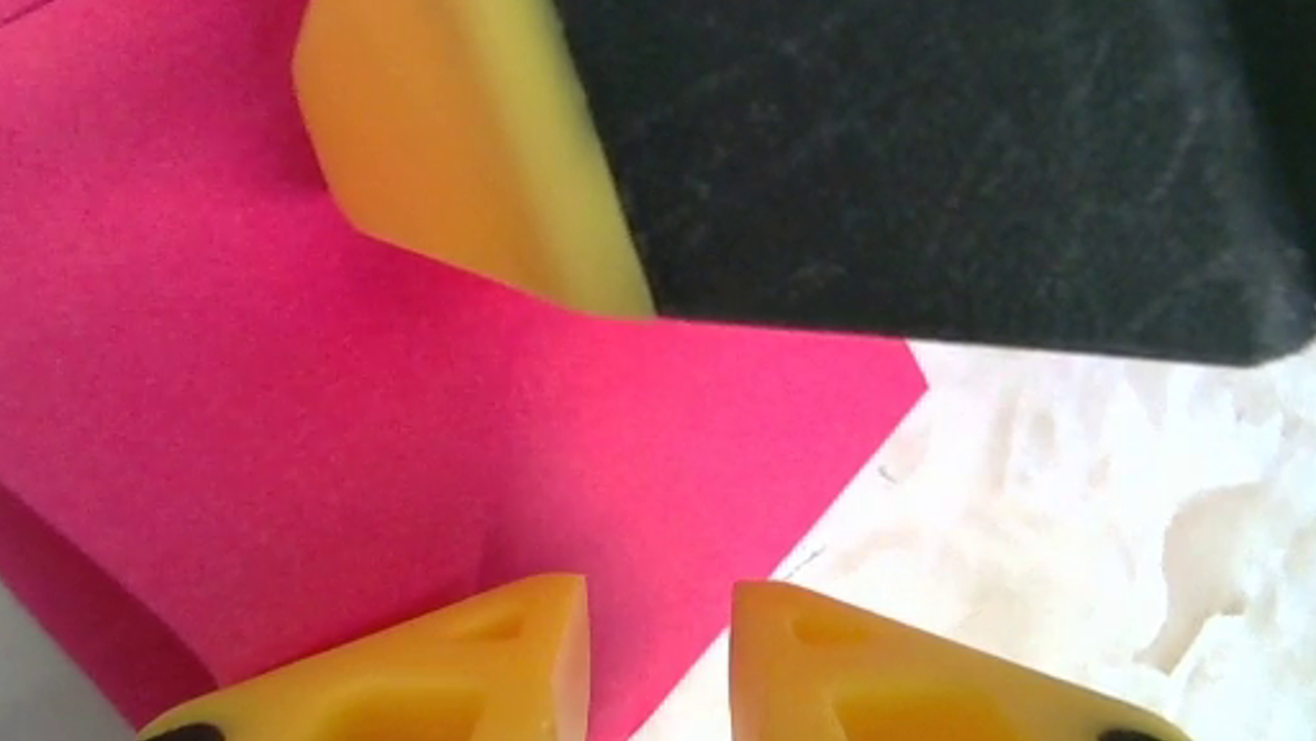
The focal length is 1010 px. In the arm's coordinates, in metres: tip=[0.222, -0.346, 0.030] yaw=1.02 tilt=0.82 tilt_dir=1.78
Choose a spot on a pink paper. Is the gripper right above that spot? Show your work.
Pink paper: at (301, 434)
Going straight down, the gripper lands at: (565, 589)
Error right in the picture ≈ -0.028 m
Error up in the picture ≈ 0.018 m
Picture right, in the arm's axes = (cos(yaw), sin(yaw)) = (cos(1.02), sin(1.02)) = (0.523, 0.852)
Picture up, in the arm's axes = (-sin(yaw), cos(yaw)) = (-0.852, 0.523)
Move = error right × picture right + error up × picture up = -0.028 × (0.523, 0.852) + 0.018 × (-0.852, 0.523) = (-0.030, -0.014) m
New position = tip + move = (0.222, -0.346) + (-0.030, -0.014) = (0.192, -0.360) m
Length of the move = √((-0.030)² + (-0.014)²) = 0.033 m
Lined up (within 0.02 m)? 0.033 ≥ 0.02, so no
